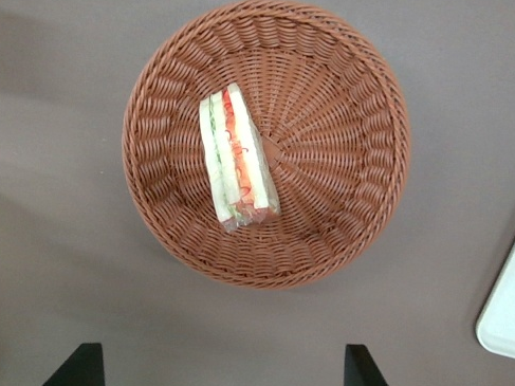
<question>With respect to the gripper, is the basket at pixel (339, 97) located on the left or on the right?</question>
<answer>Right.</answer>
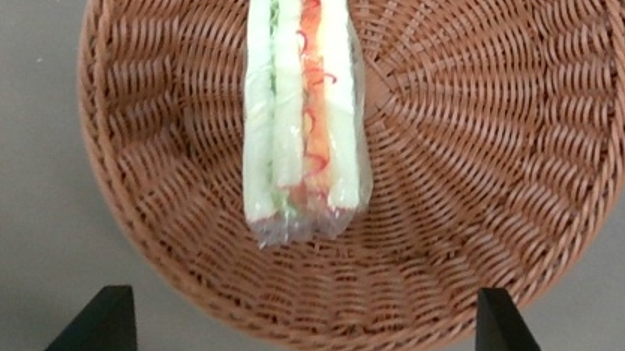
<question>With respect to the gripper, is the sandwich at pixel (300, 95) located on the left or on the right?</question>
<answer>Left.</answer>
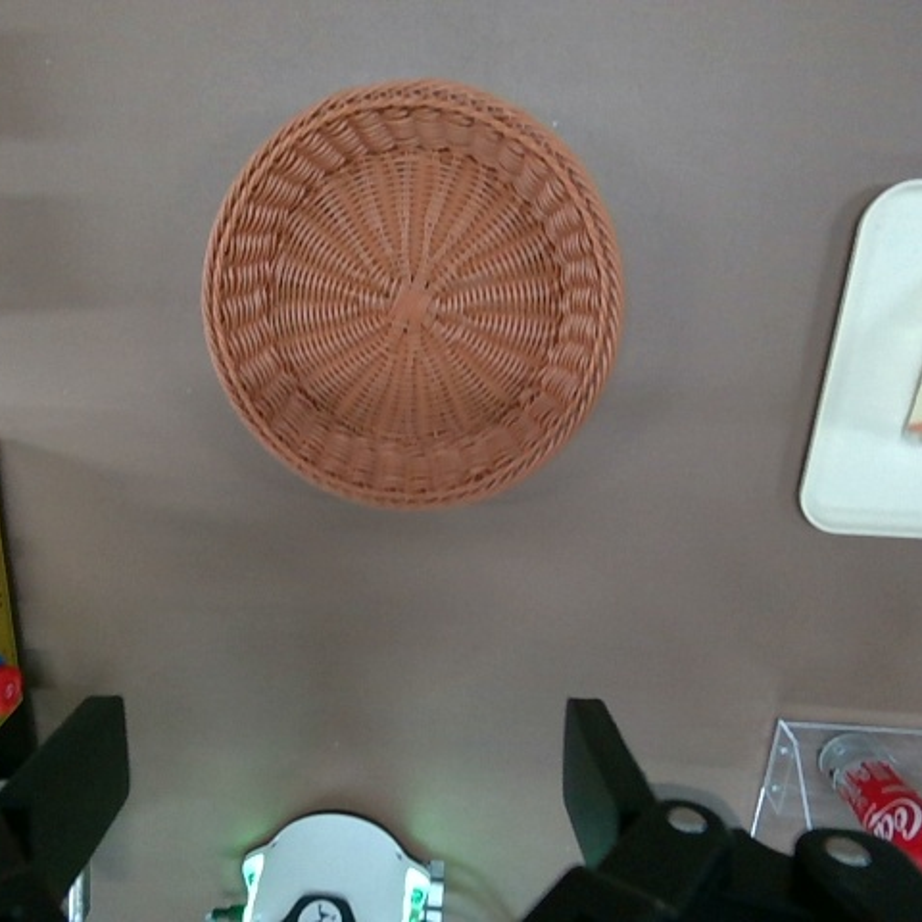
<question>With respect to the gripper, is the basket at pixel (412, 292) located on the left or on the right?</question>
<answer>Right.</answer>
